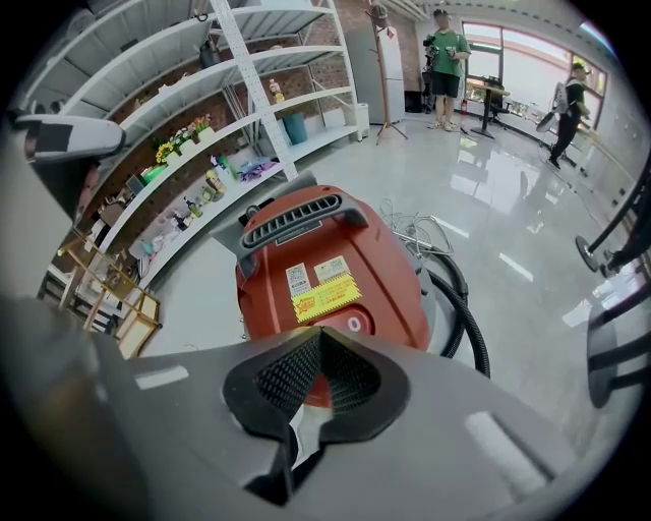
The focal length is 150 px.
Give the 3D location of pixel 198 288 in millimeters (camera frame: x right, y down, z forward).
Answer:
(-763, 188, 777)

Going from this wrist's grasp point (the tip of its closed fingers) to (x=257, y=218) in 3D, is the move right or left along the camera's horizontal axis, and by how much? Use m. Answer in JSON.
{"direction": "left", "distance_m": 0.087}

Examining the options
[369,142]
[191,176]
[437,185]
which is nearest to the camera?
[437,185]

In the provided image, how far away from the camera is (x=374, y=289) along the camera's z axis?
129 mm

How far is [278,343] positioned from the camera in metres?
0.082

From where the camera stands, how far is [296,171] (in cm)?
128.8

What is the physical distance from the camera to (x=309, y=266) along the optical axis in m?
0.150

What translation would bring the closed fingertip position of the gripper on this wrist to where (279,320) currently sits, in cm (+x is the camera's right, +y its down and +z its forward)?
(-3.5, 0.5, 2.8)

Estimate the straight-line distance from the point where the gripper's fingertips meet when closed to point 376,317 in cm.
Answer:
5.2

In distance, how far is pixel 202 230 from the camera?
3.735 ft

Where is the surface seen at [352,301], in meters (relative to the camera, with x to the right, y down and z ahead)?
(0.024, 0.038, 0.127)

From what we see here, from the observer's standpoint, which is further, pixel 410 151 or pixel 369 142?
pixel 369 142

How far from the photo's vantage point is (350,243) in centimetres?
15.3

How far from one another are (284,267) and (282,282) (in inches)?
0.65

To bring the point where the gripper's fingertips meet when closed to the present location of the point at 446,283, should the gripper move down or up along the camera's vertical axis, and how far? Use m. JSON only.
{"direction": "down", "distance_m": 0.032}

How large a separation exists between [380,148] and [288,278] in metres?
1.621

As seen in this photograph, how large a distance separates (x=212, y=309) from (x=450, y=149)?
2.226m

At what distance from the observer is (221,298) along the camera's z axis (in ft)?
2.304

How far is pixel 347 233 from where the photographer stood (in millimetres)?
158

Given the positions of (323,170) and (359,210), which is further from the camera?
(323,170)

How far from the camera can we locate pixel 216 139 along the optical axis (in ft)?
2.270

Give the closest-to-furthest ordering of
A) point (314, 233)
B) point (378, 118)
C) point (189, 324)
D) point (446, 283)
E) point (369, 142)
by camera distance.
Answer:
point (314, 233)
point (446, 283)
point (189, 324)
point (369, 142)
point (378, 118)

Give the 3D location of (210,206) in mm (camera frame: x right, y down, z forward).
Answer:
(-862, -391, 975)

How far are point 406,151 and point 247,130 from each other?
1483mm

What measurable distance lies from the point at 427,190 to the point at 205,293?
4.633 feet

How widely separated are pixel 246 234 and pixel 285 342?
104mm

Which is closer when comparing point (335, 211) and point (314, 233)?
point (335, 211)
